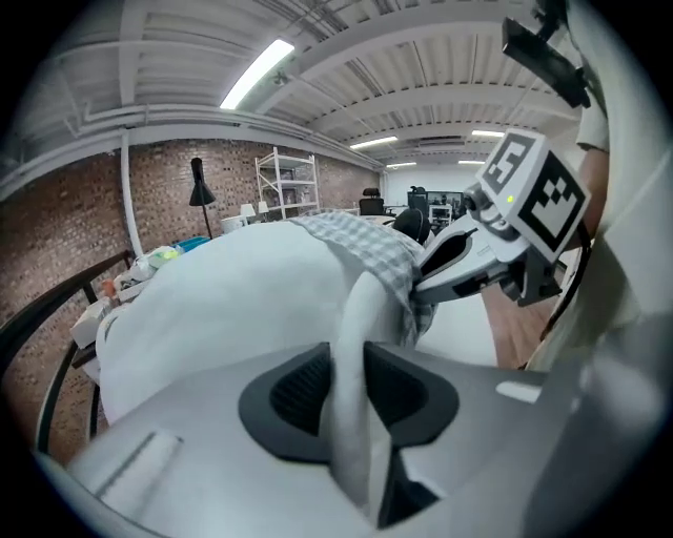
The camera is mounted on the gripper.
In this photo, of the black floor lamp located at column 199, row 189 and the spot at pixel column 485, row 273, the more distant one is the black floor lamp located at column 199, row 189.
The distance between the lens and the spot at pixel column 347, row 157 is 4.57 m.
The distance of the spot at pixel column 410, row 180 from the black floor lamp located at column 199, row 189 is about 6.50 m.
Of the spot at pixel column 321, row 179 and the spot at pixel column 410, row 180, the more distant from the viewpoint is the spot at pixel column 410, row 180.
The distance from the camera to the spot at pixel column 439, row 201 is 5.26 m.
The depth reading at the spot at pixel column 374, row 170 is 5.88 m.
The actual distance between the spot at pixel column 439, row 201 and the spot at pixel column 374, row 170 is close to 2.81 m.
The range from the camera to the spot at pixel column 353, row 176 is 5.19 m.
